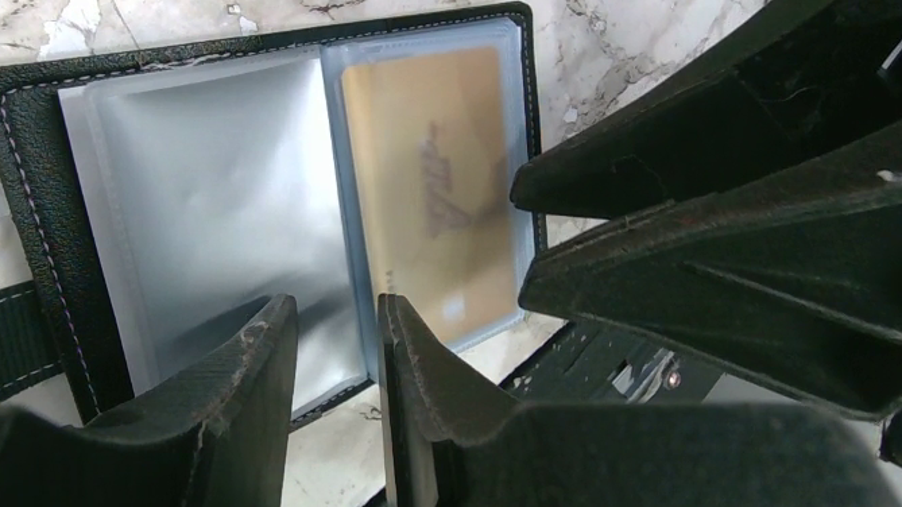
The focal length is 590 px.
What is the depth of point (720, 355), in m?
0.134
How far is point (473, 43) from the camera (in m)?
0.170
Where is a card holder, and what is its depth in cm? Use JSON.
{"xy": [273, 61], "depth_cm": 13.5}
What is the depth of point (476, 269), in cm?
18.3
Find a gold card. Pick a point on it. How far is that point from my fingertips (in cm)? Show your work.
Where the fingertips would meet: at (339, 307), depth ≈ 14.9 cm
Gold card: at (424, 99), depth ≈ 16.2 cm
Forward = object depth - fingertip depth = 16.2 - 14.9 = 1.3 cm
Right of the fingertips ≈ 2.3 cm
Down from the fingertips ≈ -5.6 cm
Total distance = sqrt(forward^2 + right^2 + down^2) = sqrt(1.3^2 + 2.3^2 + (-5.6)^2) = 6.2 cm
